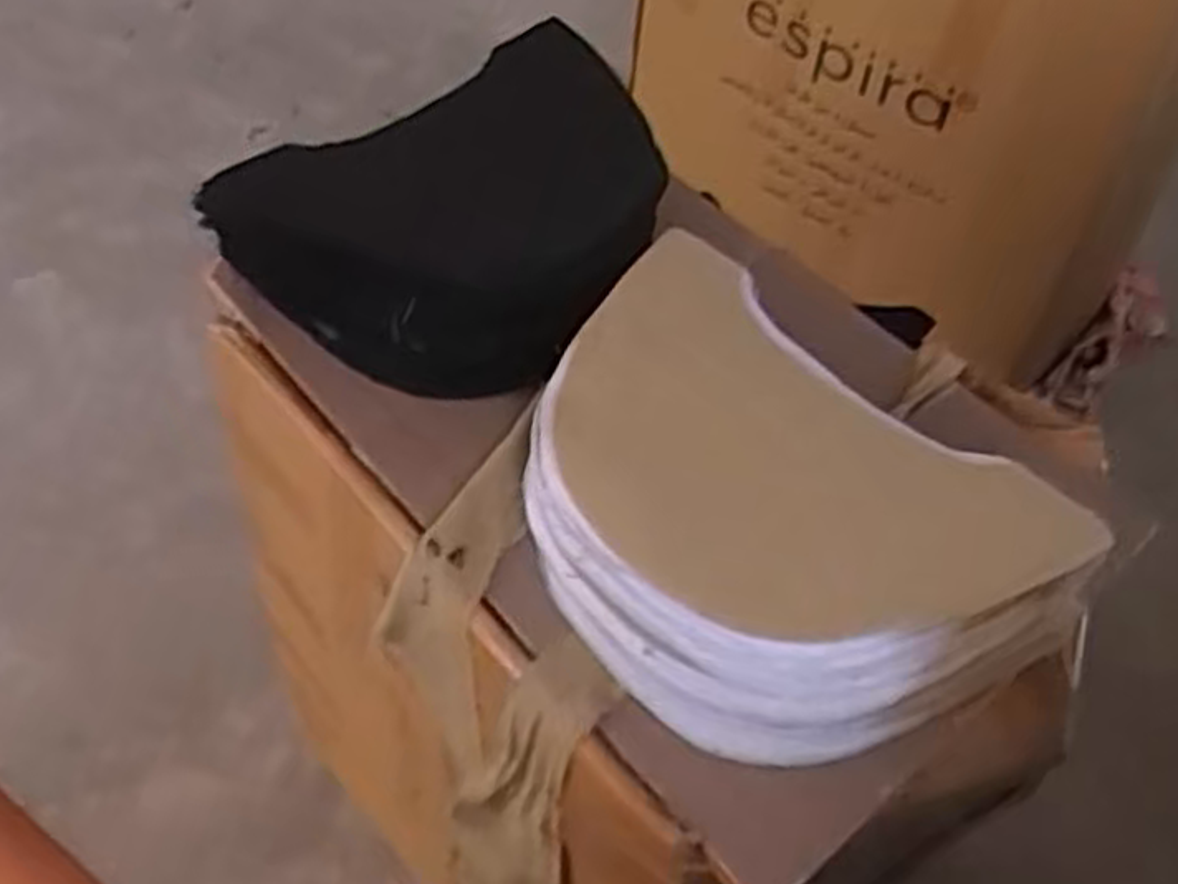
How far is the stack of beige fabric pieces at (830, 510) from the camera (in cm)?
67.8
